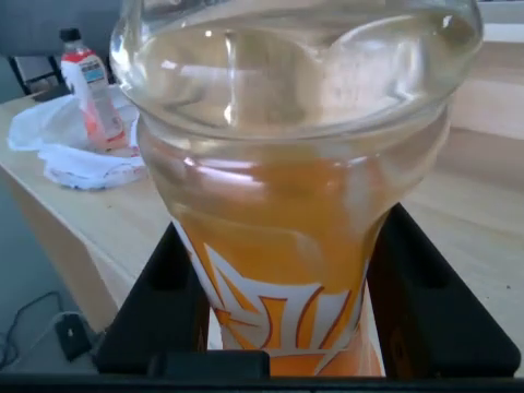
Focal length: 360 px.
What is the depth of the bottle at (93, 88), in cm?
62.2
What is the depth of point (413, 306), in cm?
7.6
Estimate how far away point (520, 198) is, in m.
0.427
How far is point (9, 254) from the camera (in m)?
1.931
